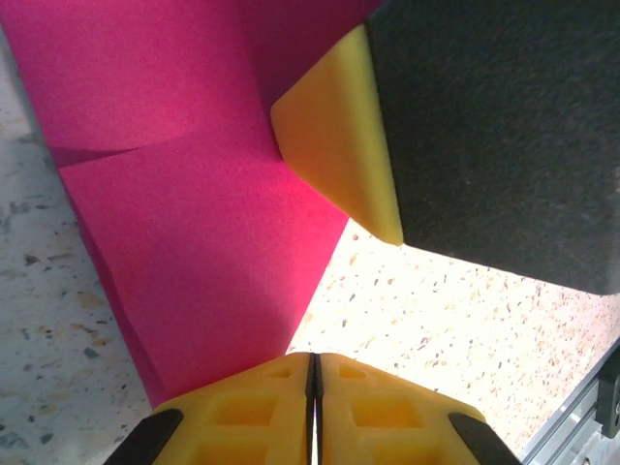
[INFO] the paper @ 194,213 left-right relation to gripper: Left
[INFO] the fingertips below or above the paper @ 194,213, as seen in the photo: Below
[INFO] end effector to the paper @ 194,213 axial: 0.8 cm
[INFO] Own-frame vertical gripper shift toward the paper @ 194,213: Up
